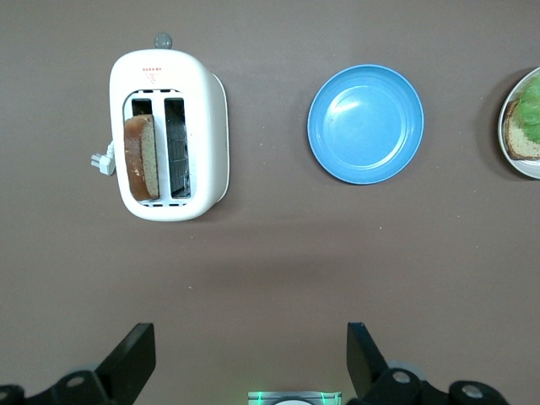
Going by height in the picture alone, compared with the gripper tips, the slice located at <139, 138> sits higher.
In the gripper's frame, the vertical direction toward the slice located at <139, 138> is up.
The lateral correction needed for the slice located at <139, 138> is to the left.
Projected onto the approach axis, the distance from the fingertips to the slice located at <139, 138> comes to 21.6 cm.
